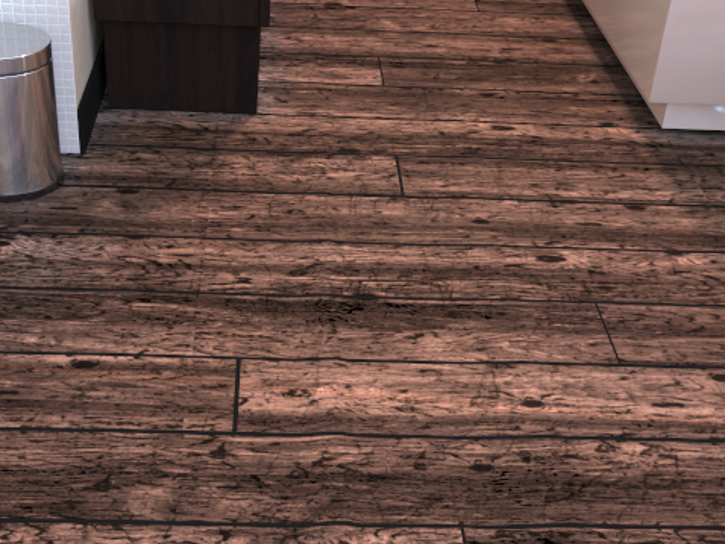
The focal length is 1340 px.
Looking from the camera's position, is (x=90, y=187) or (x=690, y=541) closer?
(x=690, y=541)

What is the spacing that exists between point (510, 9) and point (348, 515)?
93.3 inches

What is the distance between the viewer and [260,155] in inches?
110

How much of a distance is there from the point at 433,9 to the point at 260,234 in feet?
4.97

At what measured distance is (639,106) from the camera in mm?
3192

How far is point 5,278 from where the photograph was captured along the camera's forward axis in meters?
2.28

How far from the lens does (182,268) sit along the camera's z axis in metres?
2.34

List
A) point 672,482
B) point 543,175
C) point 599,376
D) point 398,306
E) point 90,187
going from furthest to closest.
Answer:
point 543,175 > point 90,187 > point 398,306 > point 599,376 > point 672,482

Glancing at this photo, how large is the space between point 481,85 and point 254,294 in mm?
1197

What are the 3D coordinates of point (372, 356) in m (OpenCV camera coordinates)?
(0.02, 0.13, 2.11)

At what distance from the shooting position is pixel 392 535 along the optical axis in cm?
173

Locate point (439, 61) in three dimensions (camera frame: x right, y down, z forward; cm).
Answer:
(19, -52, 340)

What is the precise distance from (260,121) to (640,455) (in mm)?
1362

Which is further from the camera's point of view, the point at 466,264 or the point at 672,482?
the point at 466,264

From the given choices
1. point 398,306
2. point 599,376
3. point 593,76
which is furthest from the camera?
point 593,76

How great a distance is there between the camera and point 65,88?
8.82 ft

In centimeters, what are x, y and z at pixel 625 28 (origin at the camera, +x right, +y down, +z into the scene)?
(61, -56, 314)

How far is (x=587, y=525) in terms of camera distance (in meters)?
1.77

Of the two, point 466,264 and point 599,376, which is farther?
point 466,264

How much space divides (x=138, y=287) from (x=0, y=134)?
433 mm

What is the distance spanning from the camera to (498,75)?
131 inches

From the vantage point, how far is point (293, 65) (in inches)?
130

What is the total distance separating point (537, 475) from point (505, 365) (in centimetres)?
29
